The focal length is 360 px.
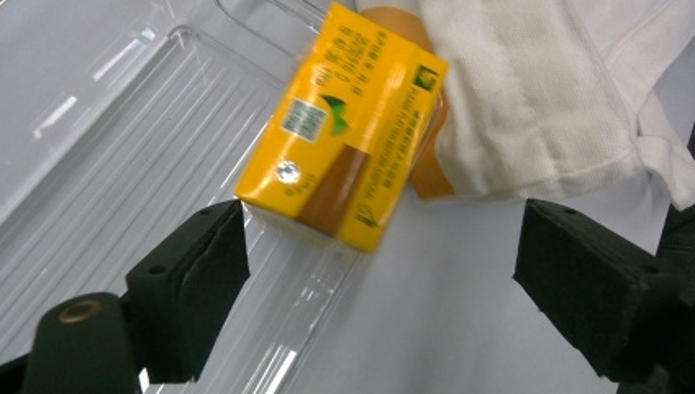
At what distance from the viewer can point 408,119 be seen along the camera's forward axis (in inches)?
4.77

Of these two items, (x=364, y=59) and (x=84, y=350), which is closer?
(x=84, y=350)

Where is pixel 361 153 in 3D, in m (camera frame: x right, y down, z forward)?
(0.004, -0.014, 0.116)

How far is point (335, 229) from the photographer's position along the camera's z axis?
111 millimetres

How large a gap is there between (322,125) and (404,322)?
143mm

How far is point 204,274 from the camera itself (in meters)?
0.074

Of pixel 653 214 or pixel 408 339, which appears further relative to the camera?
pixel 653 214

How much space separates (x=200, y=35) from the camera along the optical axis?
0.715 feet

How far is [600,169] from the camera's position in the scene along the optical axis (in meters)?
0.107

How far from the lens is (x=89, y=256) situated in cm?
18.2

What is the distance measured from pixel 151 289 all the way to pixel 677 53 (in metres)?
0.270

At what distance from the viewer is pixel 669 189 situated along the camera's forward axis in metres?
0.183

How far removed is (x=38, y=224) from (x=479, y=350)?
0.255 m

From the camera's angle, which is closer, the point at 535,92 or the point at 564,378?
the point at 535,92

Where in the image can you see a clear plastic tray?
(123, 155)

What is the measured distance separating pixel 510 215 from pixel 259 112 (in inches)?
7.03

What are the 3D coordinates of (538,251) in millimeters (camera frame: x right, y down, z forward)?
(48, 14, 88)

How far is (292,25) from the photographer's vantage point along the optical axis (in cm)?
23.4
